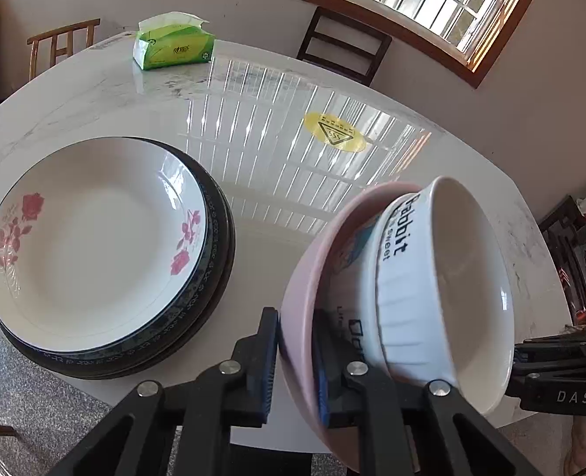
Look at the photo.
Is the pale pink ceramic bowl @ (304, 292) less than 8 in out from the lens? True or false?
true
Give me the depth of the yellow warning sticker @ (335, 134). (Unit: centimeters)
36.5
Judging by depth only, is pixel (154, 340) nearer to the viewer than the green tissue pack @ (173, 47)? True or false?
true
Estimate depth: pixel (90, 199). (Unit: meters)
0.169
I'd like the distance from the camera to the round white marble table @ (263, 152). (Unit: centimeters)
28.7
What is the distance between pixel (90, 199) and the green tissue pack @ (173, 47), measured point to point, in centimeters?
33.8
